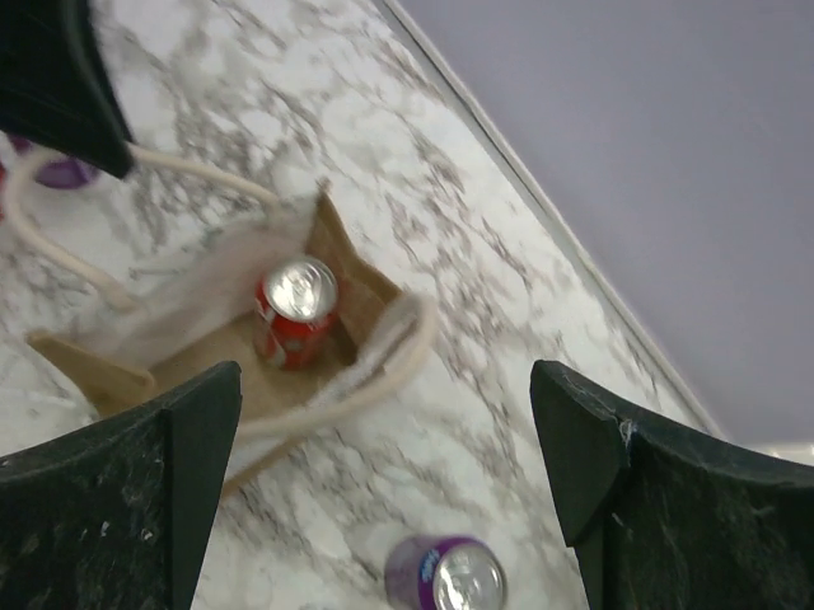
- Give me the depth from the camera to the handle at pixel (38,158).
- 0.301 meters, roughly.
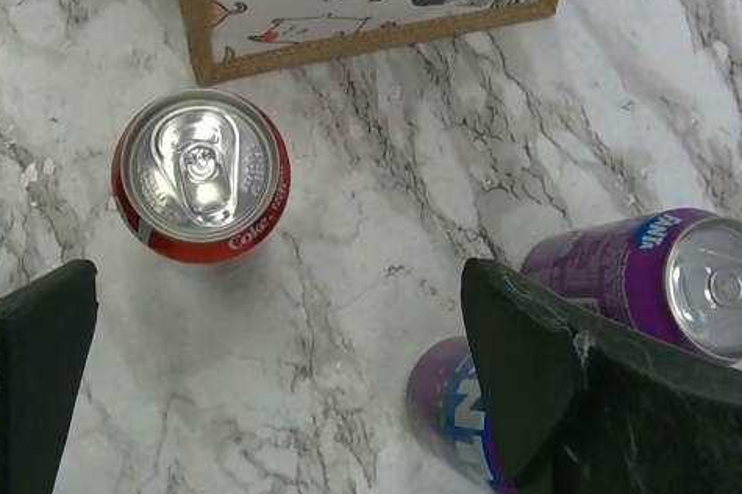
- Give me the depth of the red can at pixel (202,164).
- 0.210 meters, roughly.
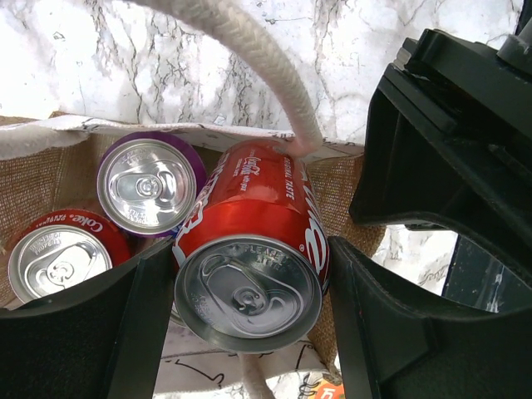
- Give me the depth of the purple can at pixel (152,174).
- 0.183 meters, roughly.
